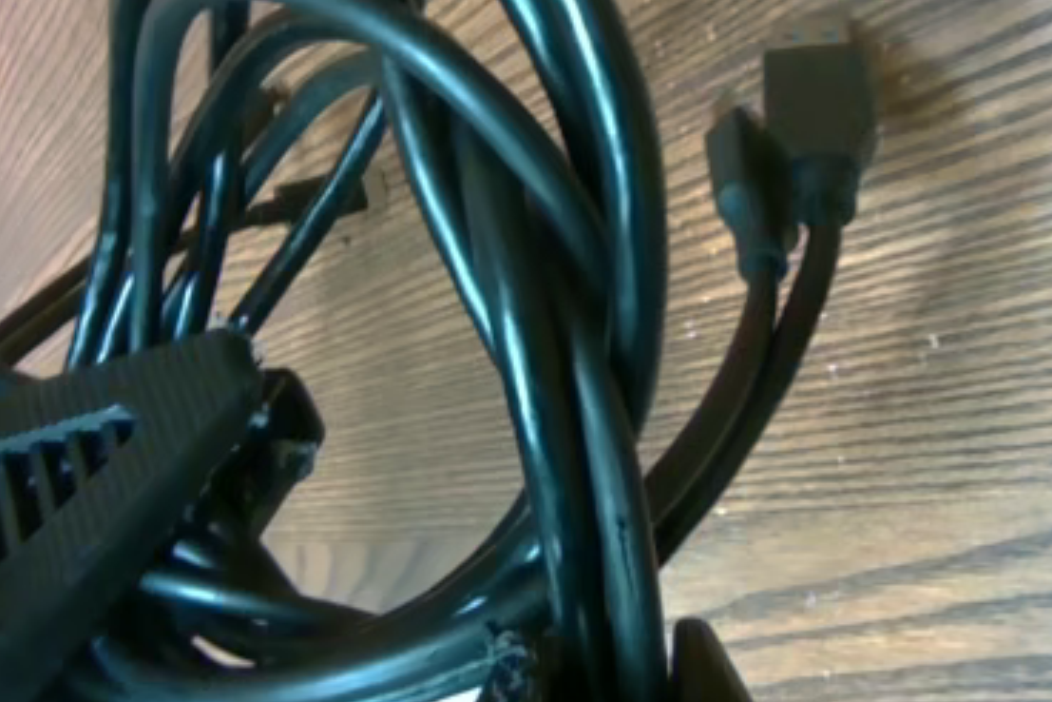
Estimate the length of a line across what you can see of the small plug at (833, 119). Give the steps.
Physical size ≈ 1.6 cm
Edges: (765, 119), (873, 119)
Size in the image = 873 - 765 = 108 px
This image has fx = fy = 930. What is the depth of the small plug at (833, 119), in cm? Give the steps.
Distance from the camera = focal length × physical size / size in the image = 930 × 1.6 / 108 = 13.8 cm
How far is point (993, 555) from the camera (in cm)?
16.6
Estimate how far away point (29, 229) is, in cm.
47.7
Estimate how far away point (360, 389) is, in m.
0.30
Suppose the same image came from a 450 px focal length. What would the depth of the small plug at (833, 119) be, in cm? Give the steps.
Distance from the camera = focal length × physical size / size in the image = 450 × 1.6 / 108 = 6.7 cm
